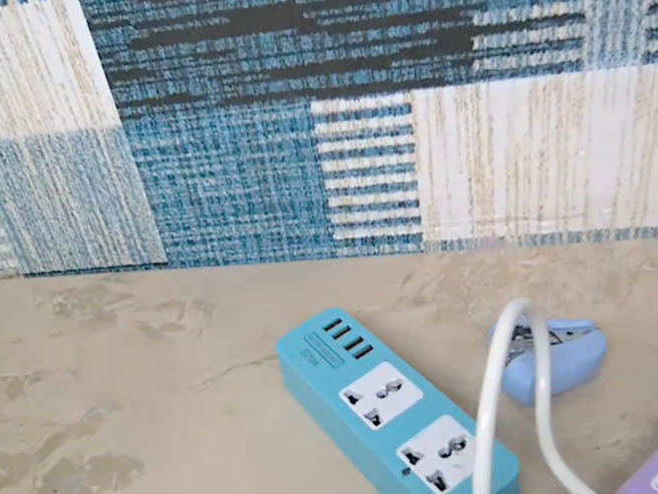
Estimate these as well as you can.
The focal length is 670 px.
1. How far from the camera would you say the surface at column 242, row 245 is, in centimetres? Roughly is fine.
The camera is 54 centimetres from the surface at column 242, row 245.
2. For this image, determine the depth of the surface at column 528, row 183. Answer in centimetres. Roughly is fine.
Roughly 48 centimetres from the viewpoint.
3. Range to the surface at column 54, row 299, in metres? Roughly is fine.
Somewhere near 0.53 metres.
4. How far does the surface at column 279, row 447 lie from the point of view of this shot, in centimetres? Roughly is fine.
38 centimetres.
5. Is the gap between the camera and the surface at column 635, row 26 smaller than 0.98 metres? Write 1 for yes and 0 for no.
1
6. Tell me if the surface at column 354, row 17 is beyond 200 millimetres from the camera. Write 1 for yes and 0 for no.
1
